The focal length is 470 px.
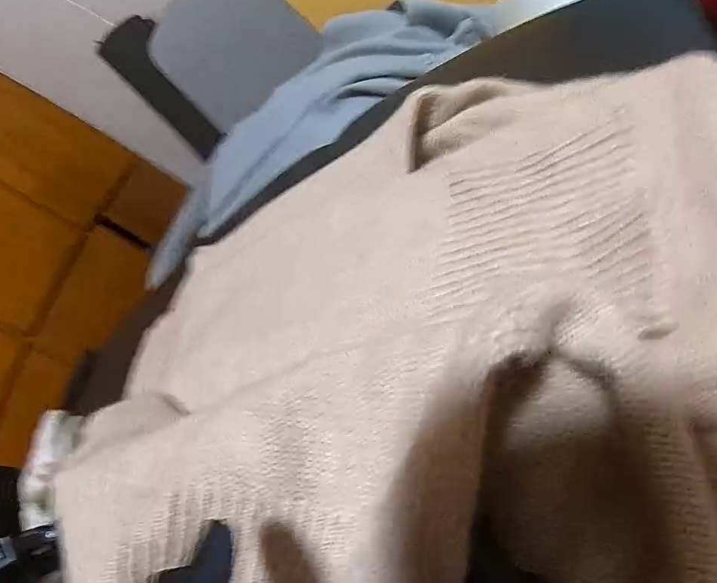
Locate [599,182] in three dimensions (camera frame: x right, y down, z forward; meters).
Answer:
(0.072, -0.037, 0.127)

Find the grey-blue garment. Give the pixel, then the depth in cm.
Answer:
(315, 92), 70.8 cm

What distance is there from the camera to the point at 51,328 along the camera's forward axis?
1077mm

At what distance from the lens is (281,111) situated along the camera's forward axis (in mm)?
771

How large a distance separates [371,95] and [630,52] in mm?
505

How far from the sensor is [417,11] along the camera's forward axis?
0.647 meters

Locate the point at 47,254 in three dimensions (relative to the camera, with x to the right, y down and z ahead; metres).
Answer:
(-0.883, -0.157, 1.134)

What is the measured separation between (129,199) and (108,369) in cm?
90.6

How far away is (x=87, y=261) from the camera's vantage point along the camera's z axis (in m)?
1.219

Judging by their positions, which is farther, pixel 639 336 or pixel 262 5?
pixel 262 5

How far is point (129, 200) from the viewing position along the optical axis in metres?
1.387

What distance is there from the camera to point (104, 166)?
1362 millimetres

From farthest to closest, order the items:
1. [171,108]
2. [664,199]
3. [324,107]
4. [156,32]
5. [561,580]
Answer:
[171,108]
[156,32]
[324,107]
[664,199]
[561,580]

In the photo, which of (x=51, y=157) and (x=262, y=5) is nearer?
(x=262, y=5)

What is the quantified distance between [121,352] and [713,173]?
716mm

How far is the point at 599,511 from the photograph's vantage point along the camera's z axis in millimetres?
83

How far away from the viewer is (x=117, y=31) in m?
1.000

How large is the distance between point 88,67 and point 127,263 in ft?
2.241
